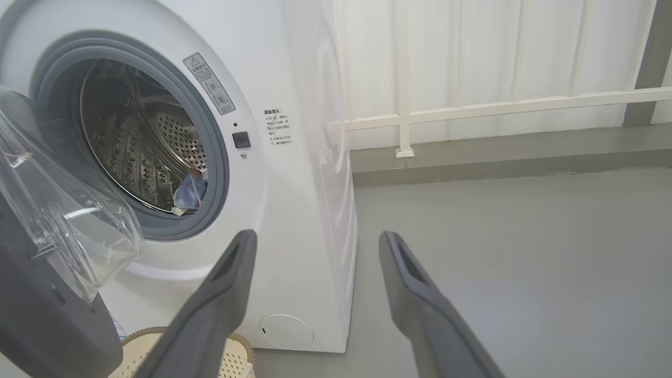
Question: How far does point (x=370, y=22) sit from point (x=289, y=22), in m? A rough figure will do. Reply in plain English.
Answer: From point (x=289, y=22) to point (x=370, y=22) it is 0.84 m.

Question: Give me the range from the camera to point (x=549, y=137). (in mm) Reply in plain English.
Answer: Along the camera's viewing axis, point (x=549, y=137) is 1206 mm out.

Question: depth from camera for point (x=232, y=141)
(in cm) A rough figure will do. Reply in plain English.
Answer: Looking through the camera, point (x=232, y=141) is about 42 cm away.

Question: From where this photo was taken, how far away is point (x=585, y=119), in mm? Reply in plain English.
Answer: The range from the camera to point (x=585, y=119) is 1219 mm.

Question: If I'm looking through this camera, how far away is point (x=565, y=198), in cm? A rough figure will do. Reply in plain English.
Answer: From the lens, point (x=565, y=198) is about 96 cm away.

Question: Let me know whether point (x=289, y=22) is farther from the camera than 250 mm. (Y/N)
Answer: Y

